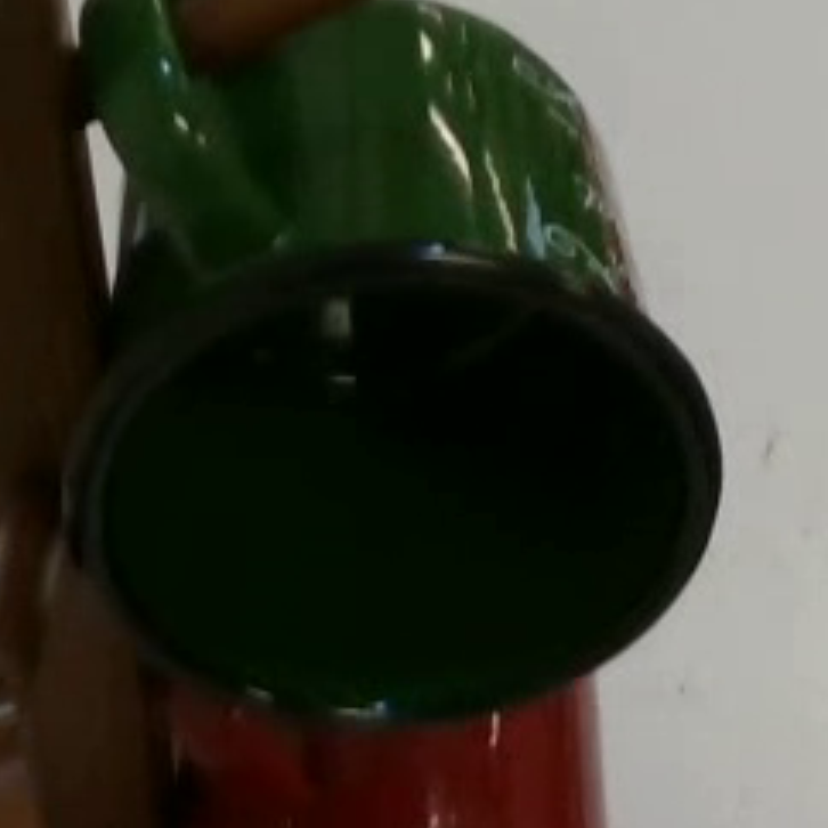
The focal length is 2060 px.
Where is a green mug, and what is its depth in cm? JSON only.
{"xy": [398, 473], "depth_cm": 33.4}
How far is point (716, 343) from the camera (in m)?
0.618
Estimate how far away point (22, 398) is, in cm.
29.2
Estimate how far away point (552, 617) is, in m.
0.313
